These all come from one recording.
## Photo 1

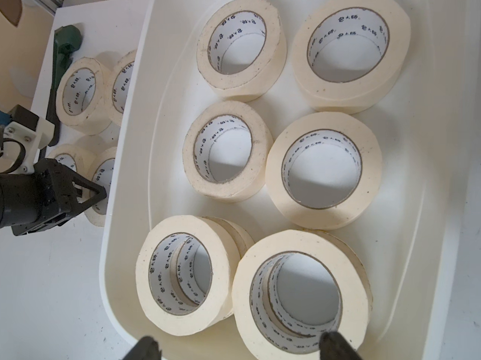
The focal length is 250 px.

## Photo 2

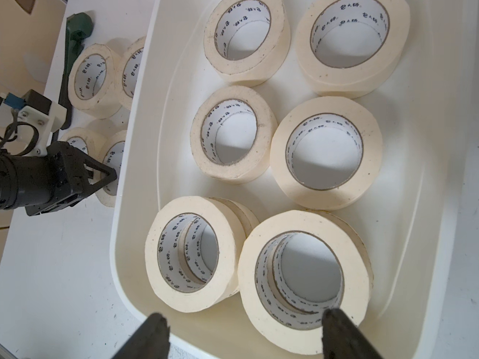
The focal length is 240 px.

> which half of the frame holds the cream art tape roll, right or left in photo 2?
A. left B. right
B. right
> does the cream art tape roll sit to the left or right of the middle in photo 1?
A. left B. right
B. right
